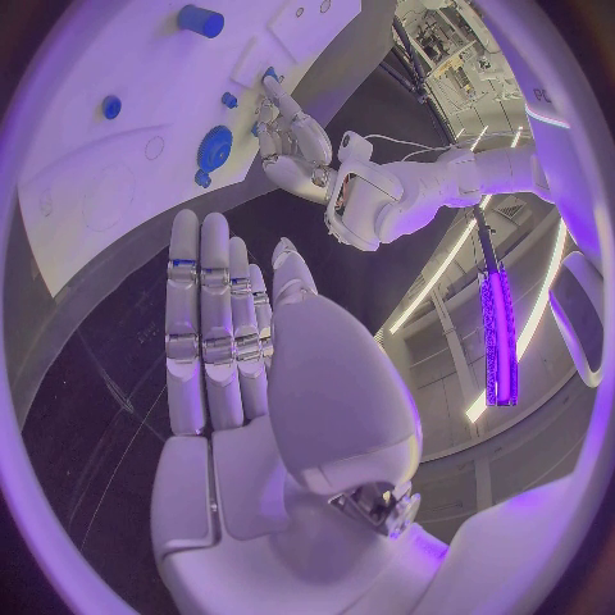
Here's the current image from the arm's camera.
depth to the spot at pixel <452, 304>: 2.349 m
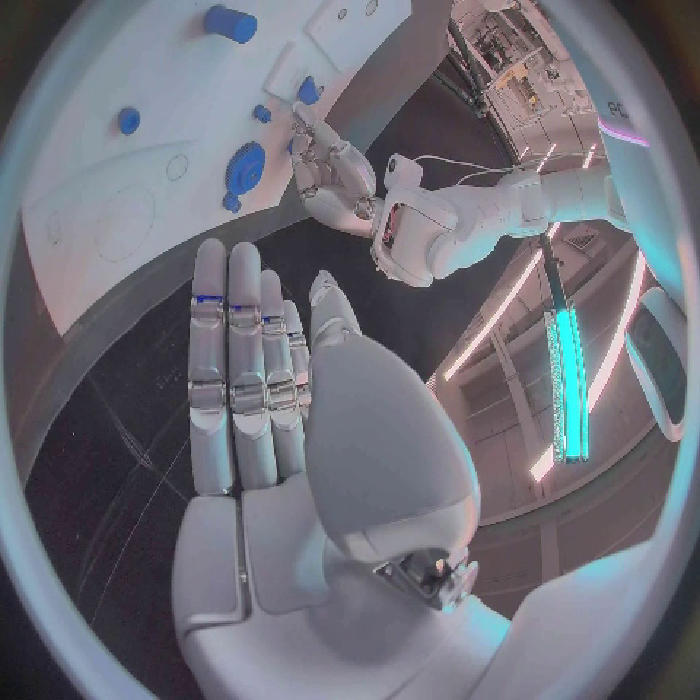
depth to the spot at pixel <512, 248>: 1.065 m
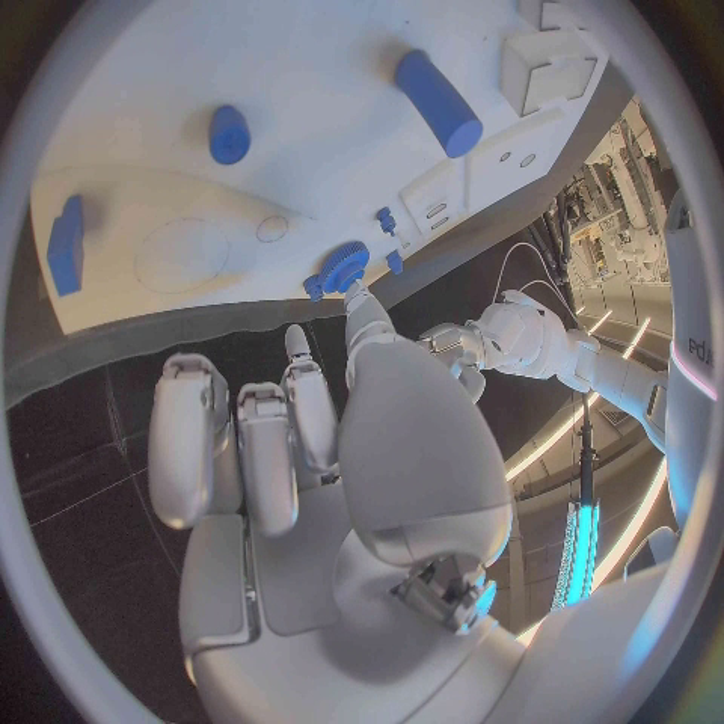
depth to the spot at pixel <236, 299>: 0.180 m
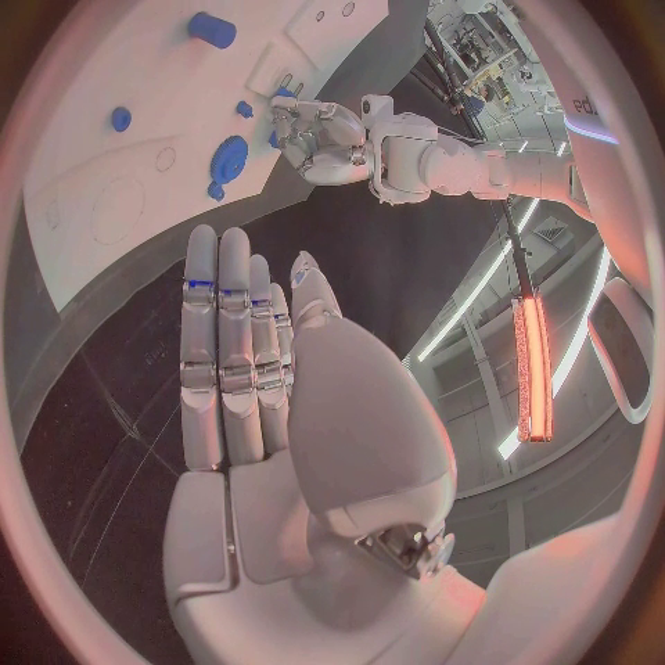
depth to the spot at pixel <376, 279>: 1.231 m
